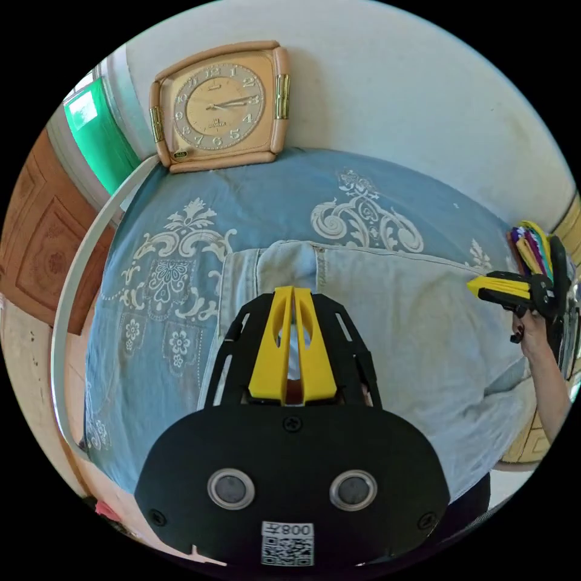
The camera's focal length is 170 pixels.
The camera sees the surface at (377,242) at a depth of 0.338 meters.
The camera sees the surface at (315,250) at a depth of 0.263 meters.
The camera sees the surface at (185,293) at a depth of 0.290 meters.
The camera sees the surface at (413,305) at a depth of 0.290 meters.
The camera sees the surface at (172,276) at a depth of 0.304 meters.
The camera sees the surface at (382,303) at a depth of 0.291 meters.
